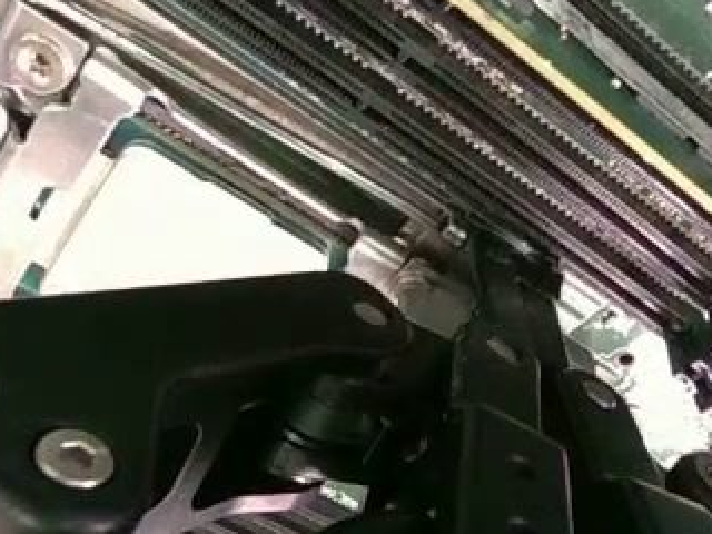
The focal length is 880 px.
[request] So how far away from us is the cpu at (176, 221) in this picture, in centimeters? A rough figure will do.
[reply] 15 cm
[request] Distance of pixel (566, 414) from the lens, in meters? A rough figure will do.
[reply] 0.12 m
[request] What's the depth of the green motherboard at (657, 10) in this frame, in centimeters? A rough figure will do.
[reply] 12 cm
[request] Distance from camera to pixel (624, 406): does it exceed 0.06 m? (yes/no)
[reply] yes
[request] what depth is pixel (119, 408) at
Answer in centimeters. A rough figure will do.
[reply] 8 cm
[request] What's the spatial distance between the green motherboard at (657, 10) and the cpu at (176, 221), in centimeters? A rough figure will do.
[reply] 8 cm
